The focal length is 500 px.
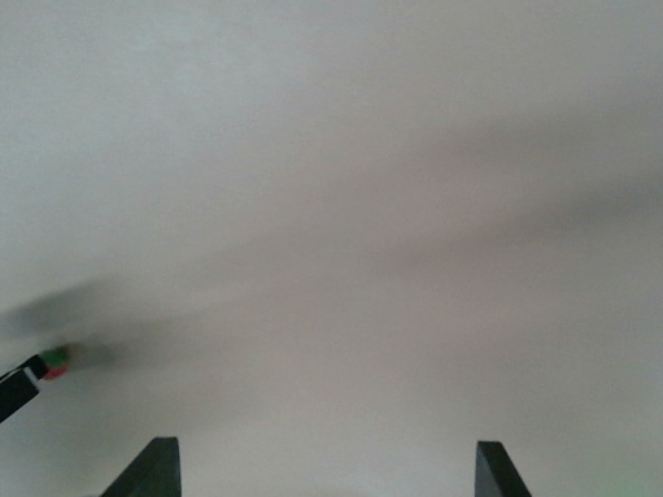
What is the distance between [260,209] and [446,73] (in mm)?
210

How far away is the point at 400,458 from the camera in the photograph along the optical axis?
22.55 inches

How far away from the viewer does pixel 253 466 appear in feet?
1.969

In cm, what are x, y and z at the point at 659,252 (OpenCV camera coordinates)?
(31.6, 0.3, 46.0)

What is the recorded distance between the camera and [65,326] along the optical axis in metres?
0.557

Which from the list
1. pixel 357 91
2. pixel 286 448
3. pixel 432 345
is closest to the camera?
pixel 357 91

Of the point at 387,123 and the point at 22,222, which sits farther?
the point at 22,222

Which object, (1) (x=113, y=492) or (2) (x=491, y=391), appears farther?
(2) (x=491, y=391)

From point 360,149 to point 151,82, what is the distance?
0.634 ft

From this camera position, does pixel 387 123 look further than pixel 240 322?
No

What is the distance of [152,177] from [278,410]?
0.933 feet

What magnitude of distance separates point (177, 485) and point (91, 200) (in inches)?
16.27

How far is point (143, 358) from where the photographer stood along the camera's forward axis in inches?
22.12

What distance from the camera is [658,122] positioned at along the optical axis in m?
0.421

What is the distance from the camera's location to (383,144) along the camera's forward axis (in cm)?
45.5

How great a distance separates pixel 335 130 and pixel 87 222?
263 mm

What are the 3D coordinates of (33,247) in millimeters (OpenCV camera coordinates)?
(-302, -1, 528)

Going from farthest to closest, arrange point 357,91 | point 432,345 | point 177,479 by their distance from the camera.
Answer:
point 432,345
point 357,91
point 177,479

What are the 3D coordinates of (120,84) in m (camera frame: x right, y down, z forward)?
(-0.187, -0.145, 0.462)

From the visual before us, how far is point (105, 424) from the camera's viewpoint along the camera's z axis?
59.8 cm

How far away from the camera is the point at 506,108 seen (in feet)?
1.418

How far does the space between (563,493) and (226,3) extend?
2.062 ft

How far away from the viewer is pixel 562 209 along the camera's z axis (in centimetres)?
45.7
